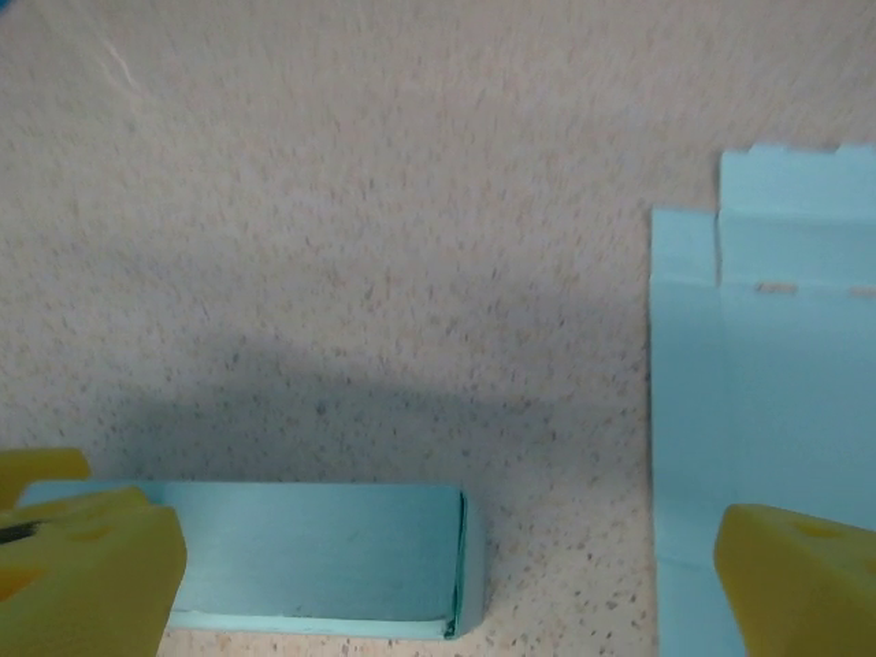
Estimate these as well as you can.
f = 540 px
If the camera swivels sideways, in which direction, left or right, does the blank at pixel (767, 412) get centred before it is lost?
right

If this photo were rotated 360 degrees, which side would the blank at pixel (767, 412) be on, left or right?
right

